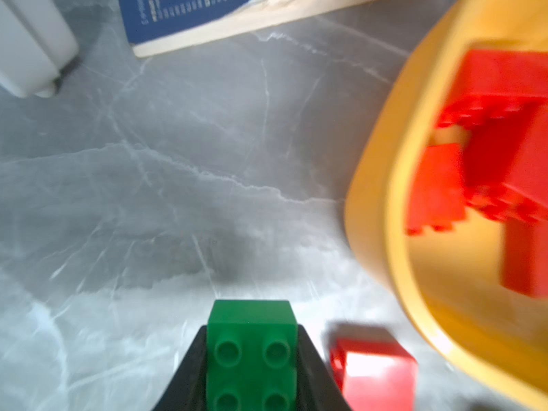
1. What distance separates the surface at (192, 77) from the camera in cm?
13.1 cm.
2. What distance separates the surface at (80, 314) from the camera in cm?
12.5 cm.
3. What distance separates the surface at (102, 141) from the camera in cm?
12.7 cm.
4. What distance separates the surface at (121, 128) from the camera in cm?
12.7 cm.
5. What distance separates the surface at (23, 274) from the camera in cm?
12.2 cm.
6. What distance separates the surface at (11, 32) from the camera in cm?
8.6 cm.
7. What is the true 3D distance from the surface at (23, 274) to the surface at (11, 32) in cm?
11.7 cm.
